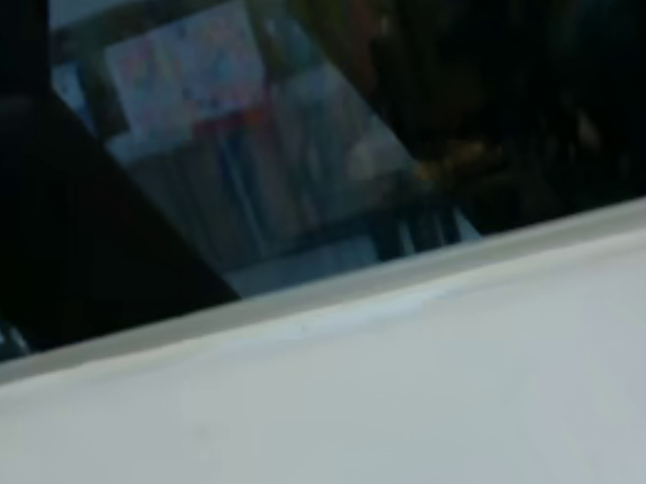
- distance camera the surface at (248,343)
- Roughly 27 in from the viewpoint.
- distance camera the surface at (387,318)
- Roughly 25 in from the viewpoint.
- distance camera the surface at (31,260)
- Roughly 31 in from the viewpoint.
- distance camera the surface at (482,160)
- Roughly 27 in from the viewpoint.
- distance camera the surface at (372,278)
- Roughly 27 in from the viewpoint.
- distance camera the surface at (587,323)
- Roughly 24 in from the viewpoint.
